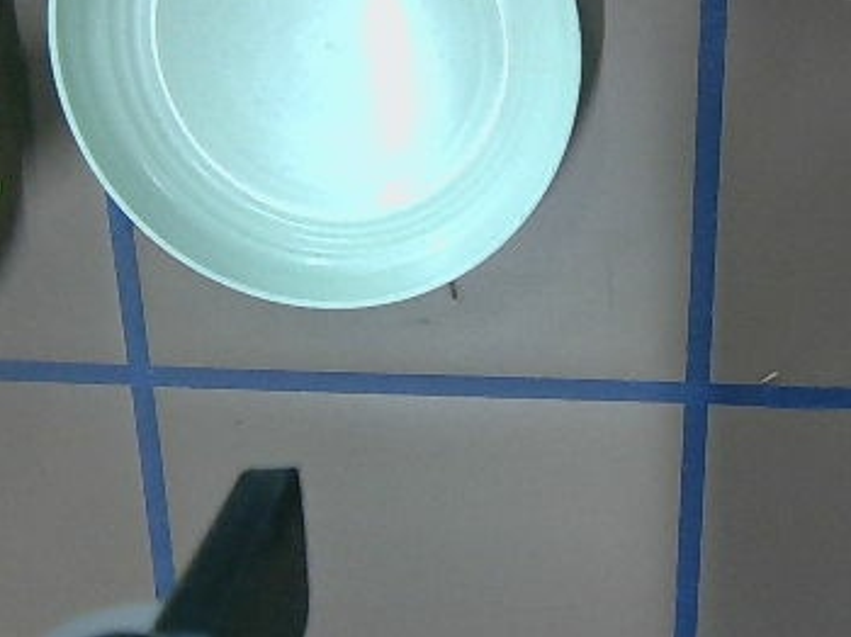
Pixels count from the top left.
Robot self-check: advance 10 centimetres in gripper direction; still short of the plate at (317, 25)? yes
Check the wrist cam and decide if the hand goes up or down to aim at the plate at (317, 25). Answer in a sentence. I'd say up.
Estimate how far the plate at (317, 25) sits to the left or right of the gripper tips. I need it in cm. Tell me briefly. For the plate at (317, 25): 11.0 centimetres left.
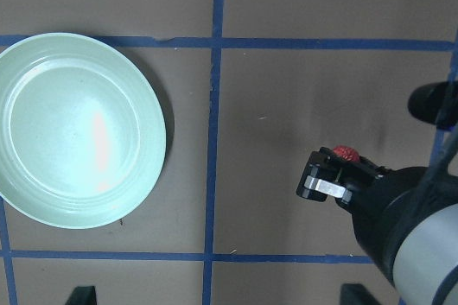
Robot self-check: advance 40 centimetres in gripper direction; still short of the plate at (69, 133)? no
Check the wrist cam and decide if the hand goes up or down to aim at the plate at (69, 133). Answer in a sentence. I'd say up.
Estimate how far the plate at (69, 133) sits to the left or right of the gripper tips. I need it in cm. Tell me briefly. For the plate at (69, 133): 14.2 centimetres left.
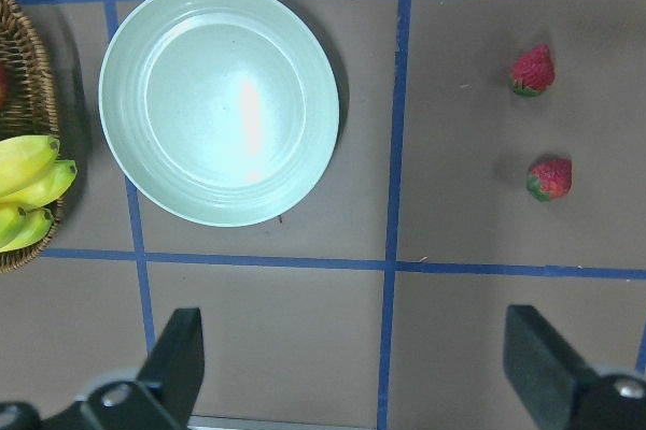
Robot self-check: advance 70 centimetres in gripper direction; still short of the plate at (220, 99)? no
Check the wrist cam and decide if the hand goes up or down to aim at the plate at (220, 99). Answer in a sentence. I'd say up.
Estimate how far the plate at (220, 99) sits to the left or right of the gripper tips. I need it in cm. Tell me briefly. For the plate at (220, 99): 9.8 centimetres left.
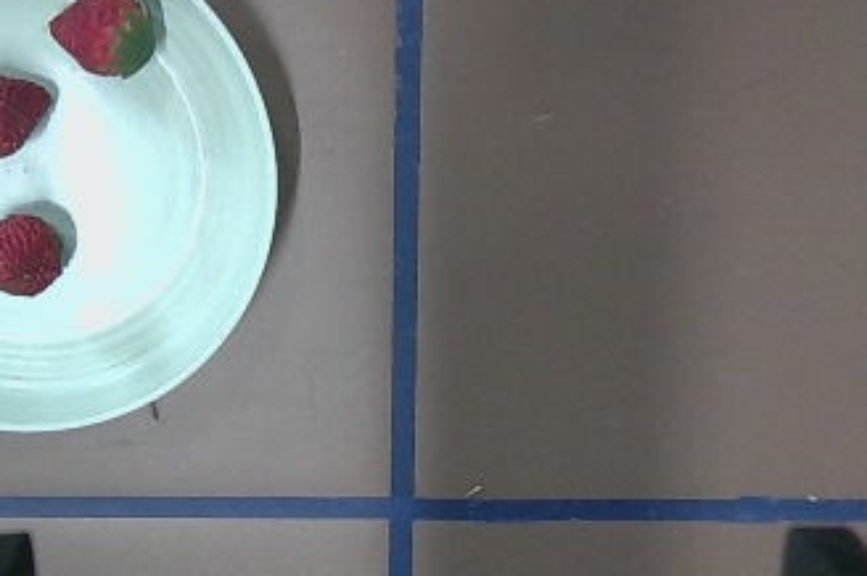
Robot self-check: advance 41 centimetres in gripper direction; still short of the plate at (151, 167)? no
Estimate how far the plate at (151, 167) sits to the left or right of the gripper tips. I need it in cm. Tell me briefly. For the plate at (151, 167): 8.1 centimetres left.
